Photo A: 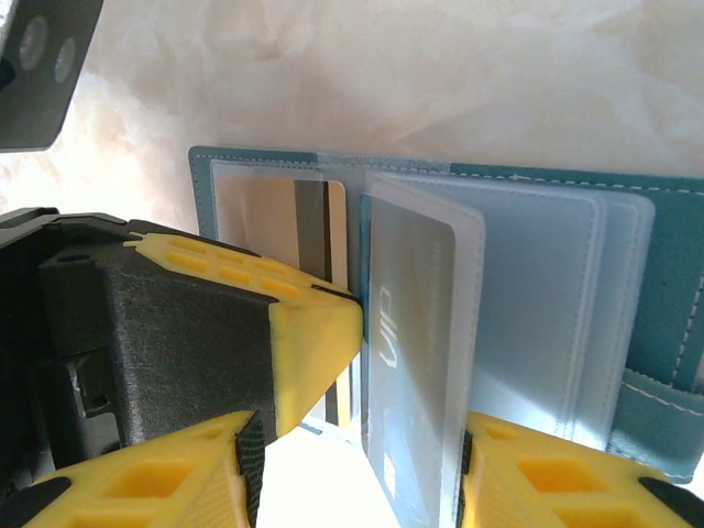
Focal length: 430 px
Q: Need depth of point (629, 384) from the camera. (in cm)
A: Around 8.8 centimeters.
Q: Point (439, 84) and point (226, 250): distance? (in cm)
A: Around 7.5 centimeters.
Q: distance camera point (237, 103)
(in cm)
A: Around 15.0 centimeters.
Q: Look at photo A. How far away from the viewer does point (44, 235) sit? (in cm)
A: Around 9.7 centimeters.
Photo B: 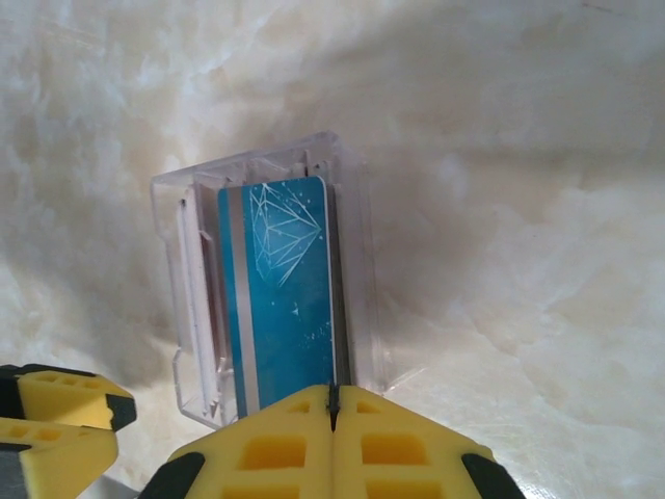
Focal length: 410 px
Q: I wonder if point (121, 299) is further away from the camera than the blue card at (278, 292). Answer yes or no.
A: Yes.
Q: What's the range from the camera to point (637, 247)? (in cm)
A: Around 12.9 centimeters.
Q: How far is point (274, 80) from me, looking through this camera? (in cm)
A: Around 18.8 centimeters.
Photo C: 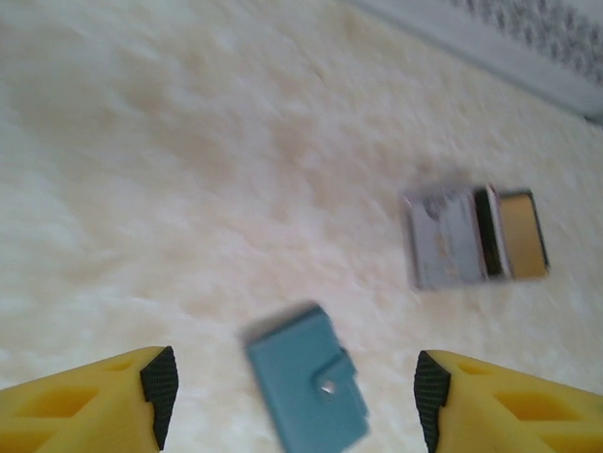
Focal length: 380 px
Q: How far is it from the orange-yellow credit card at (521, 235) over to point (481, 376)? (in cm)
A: Around 37.1 centimeters.
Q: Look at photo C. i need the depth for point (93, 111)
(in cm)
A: Around 28.7 centimeters.
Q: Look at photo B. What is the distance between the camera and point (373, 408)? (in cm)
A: Around 7.9 centimeters.
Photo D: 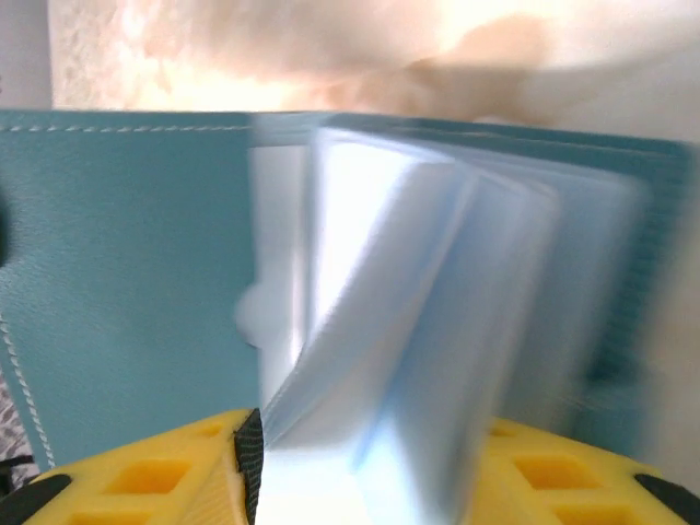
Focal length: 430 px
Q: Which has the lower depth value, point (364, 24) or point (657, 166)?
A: Point (657, 166).
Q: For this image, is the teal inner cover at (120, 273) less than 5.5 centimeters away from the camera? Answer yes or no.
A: No.
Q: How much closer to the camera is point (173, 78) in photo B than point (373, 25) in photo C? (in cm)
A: 25.1 centimeters.
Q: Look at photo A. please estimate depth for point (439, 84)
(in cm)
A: Around 10.8 centimeters.
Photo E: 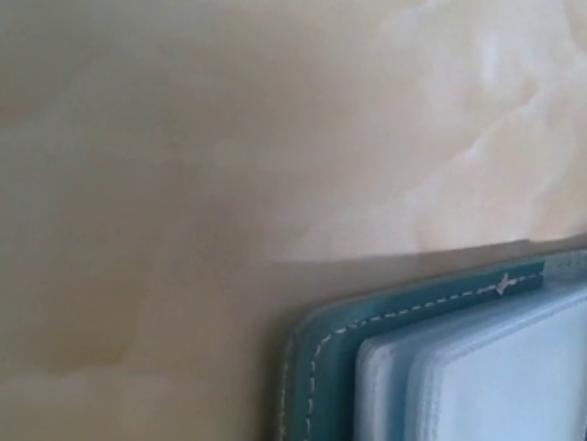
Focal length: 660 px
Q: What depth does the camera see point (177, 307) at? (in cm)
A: Around 7.8 centimeters.
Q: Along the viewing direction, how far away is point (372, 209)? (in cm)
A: Around 9.3 centimeters.
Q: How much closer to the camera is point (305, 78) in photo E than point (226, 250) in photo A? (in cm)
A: 4.7 centimeters.
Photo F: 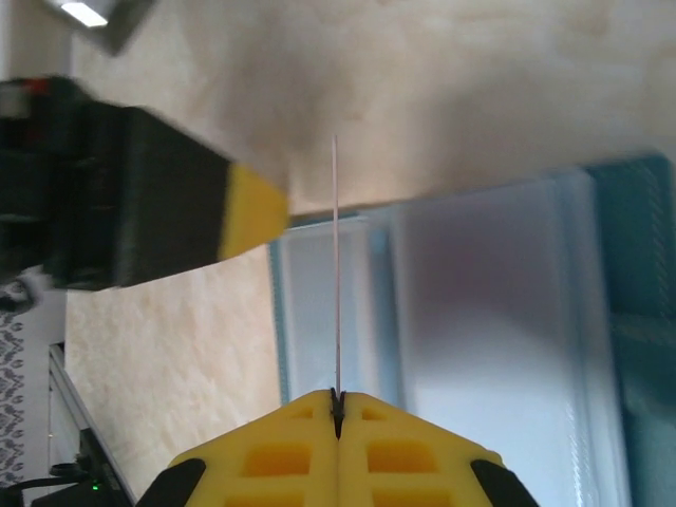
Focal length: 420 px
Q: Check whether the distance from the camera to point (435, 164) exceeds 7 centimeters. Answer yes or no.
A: Yes.
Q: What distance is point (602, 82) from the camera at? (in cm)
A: Around 10.9 centimeters.
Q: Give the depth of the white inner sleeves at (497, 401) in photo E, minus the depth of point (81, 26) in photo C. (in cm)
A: -19.9 centimeters.
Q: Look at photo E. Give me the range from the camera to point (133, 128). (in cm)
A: Around 7.1 centimeters.
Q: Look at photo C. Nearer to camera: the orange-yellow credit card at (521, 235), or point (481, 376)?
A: Point (481, 376).
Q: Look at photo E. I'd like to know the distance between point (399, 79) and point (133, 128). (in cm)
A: Around 3.9 centimeters.
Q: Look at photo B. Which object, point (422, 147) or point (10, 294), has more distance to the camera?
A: Point (10, 294).
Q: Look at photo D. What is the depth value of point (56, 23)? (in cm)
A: Around 42.0 centimeters.
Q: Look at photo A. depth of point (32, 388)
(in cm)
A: Around 8.8 centimeters.
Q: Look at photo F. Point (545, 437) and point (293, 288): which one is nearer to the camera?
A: Point (545, 437).
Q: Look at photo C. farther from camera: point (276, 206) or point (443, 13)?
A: Point (443, 13).
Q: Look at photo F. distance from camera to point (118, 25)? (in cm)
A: Around 15.8 centimeters.
